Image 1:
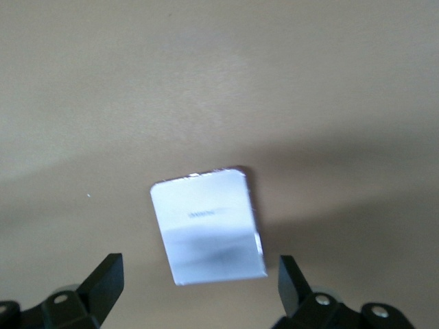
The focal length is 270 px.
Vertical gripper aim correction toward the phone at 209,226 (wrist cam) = Up.
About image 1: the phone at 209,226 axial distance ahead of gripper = 32 millimetres.
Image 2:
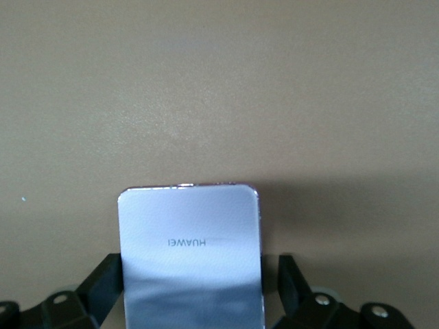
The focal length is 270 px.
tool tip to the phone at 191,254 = 35 millimetres.
